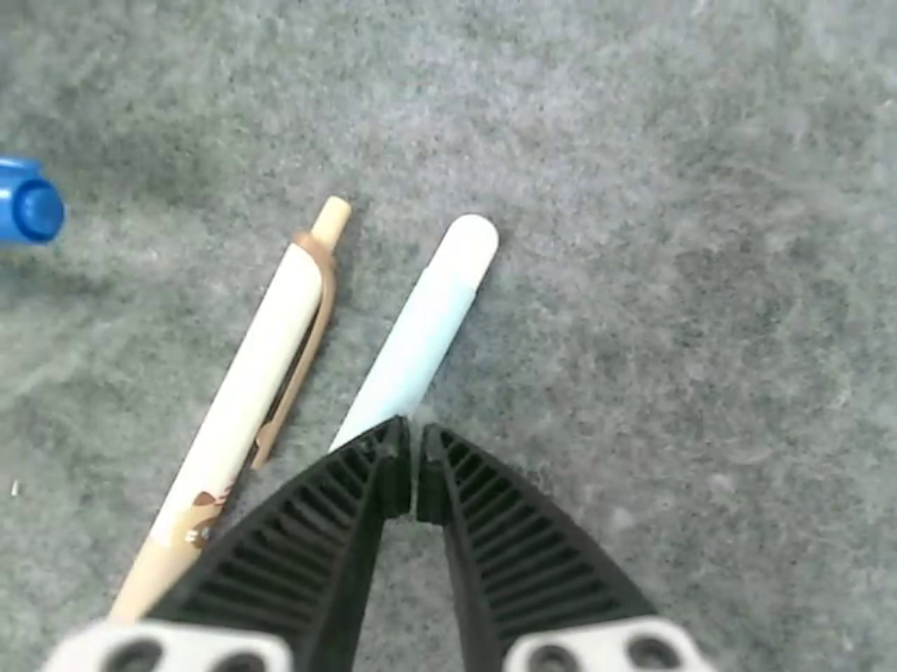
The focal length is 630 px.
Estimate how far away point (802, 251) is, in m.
0.140
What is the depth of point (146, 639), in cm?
7.1
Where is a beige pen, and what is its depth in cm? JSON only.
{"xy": [259, 385], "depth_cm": 12.8}
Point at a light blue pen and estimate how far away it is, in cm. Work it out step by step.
Position in the image: (422, 329)
Edge pixels: (392, 326), (444, 353)
Apparent size = sqrt((444 - 392)^2 + (353 - 326)^2) = 59 px
Real size ≈ 1.2 cm
Distance from the camera = focal length * real size / apparent size = 630 * 1.2 / 59 = 12.8 cm
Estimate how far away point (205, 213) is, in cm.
14.1
